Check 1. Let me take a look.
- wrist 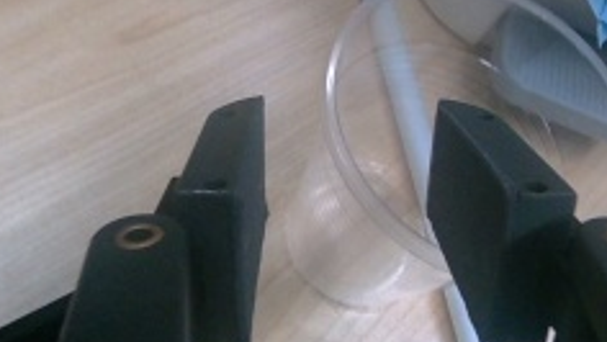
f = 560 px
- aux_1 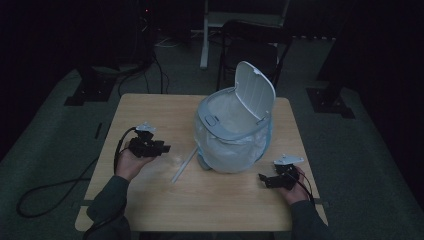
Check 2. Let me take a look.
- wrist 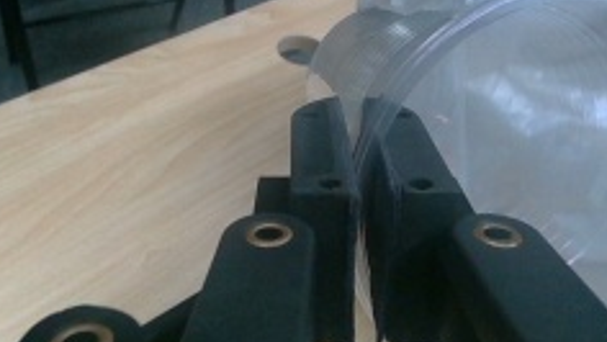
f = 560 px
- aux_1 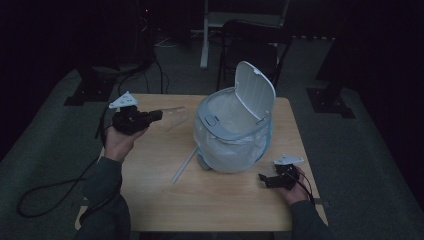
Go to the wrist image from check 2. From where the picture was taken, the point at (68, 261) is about 14 inches away.
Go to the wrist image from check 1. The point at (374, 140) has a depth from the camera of 8 inches.
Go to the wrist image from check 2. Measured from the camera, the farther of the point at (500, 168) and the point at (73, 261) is the point at (73, 261).
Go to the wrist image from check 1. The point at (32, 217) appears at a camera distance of 7 inches.
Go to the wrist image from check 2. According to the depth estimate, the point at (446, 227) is 3 inches from the camera.
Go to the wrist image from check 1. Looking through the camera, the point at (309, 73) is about 9 inches away.
